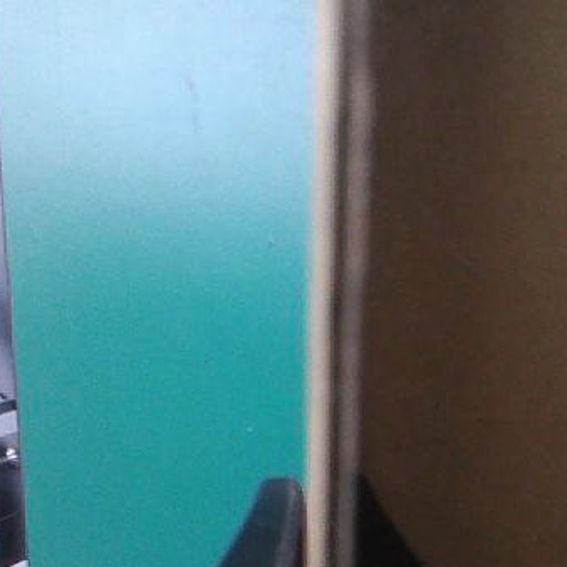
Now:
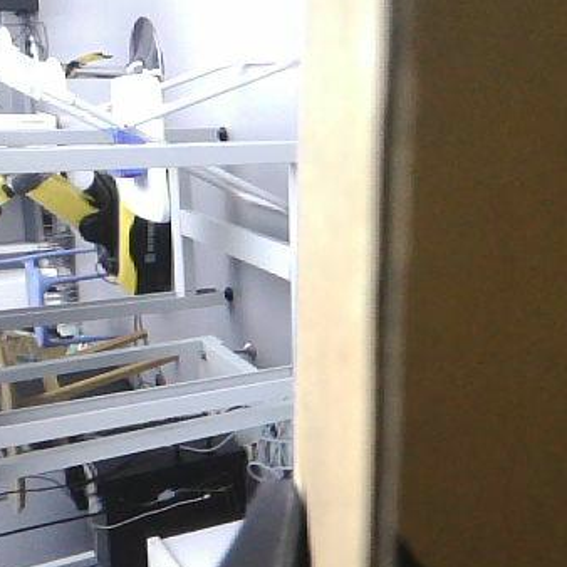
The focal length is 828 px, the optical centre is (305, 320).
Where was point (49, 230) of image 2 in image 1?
out of view
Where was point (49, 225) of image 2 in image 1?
out of view
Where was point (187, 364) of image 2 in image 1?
out of view
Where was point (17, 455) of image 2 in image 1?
out of view
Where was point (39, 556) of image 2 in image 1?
out of view
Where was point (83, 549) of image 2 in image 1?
out of view
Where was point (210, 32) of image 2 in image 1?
out of view
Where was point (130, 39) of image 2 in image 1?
out of view
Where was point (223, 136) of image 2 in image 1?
out of view
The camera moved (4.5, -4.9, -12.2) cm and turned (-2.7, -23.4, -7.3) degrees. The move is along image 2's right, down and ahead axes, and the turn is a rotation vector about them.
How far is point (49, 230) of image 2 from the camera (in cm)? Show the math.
In image 1: out of view, so can't triangulate
Estimated depth ~ 489.5 cm
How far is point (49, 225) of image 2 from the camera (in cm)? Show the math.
In image 1: out of view, so can't triangulate
Estimated depth ~ 489.4 cm
